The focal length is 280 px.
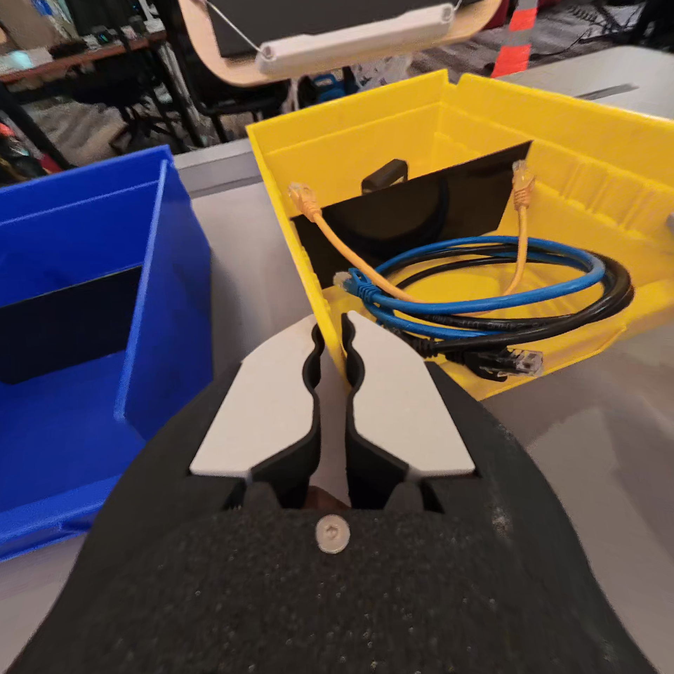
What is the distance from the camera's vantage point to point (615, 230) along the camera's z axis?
180 mm

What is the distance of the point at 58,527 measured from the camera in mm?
141

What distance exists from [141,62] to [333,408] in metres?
2.485

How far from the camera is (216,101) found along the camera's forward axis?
145.6 cm

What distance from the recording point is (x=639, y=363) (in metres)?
0.193

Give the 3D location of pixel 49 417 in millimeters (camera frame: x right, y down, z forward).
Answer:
(-237, 66, 233)

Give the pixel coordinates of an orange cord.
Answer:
(339,240)

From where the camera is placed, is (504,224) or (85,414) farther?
(504,224)

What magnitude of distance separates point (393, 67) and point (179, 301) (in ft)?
8.581

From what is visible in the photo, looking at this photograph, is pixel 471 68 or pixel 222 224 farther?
pixel 471 68

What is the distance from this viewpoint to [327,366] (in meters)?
0.227

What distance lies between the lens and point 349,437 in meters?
0.071

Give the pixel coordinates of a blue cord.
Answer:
(492,302)

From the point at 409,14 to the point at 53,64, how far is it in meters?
2.242

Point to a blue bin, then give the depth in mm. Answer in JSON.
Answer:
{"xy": [91, 291], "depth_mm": 207}

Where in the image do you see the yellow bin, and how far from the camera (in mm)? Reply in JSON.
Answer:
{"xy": [364, 120], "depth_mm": 286}

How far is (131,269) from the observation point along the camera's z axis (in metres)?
0.203

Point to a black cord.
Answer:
(569, 321)

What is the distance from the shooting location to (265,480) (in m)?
0.064

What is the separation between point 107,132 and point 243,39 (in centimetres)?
392.9

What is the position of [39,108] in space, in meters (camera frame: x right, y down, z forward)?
(-4.117, -3.152, 3.909)

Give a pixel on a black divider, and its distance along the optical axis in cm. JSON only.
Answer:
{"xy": [419, 215], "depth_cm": 23.1}

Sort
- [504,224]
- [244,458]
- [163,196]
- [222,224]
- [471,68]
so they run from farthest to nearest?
[471,68]
[222,224]
[504,224]
[163,196]
[244,458]
